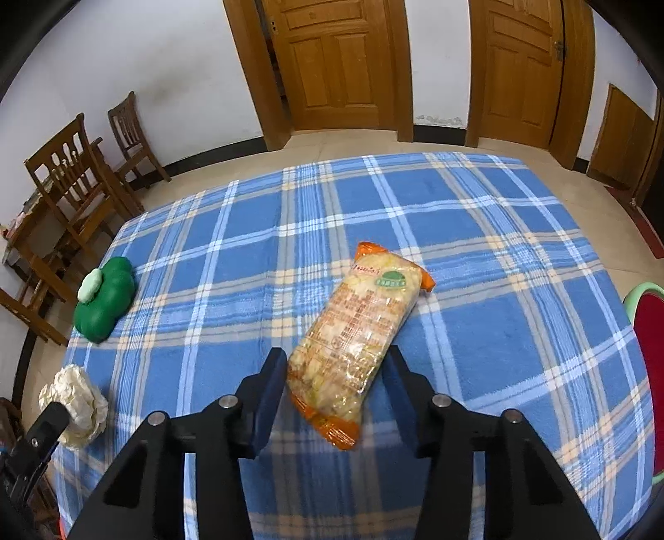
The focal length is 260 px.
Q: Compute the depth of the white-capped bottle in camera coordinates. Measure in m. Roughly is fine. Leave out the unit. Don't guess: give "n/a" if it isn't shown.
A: n/a
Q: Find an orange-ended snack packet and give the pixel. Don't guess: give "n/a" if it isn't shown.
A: (357, 332)
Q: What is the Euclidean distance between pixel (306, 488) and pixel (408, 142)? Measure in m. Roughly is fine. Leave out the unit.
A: 1.72
